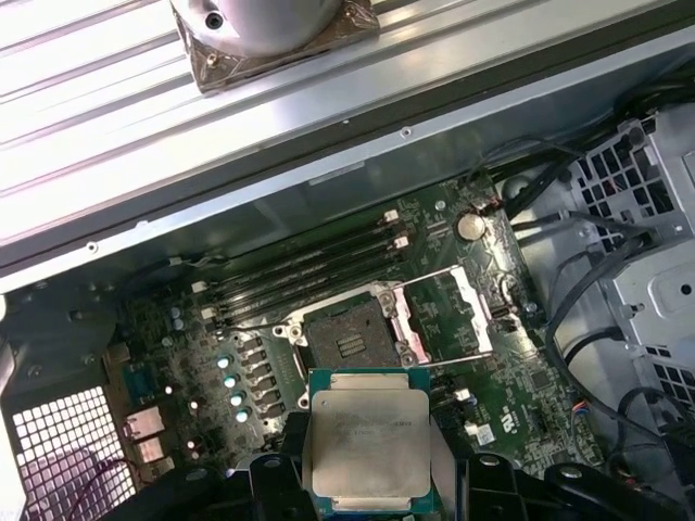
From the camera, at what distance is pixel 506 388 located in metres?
0.314

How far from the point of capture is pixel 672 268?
0.237 meters

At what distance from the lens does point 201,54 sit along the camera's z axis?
0.352m

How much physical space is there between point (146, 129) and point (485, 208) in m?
0.282

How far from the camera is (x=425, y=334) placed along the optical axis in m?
0.318

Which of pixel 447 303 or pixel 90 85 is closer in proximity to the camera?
pixel 447 303

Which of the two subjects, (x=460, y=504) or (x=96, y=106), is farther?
(x=96, y=106)

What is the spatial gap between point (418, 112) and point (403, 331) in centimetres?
17.2

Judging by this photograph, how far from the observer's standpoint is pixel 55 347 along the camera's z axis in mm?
224

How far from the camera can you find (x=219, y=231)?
0.838ft

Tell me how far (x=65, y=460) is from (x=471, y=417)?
0.256 metres

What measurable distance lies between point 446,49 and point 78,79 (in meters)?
0.308

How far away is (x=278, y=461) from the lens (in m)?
0.111

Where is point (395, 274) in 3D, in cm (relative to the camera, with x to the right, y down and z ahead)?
(3.8, 0.7, 32.2)

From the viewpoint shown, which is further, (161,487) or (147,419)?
(147,419)

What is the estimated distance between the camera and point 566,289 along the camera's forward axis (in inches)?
13.10

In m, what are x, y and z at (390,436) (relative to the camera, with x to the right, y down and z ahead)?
(0.016, 0.061, 0.153)
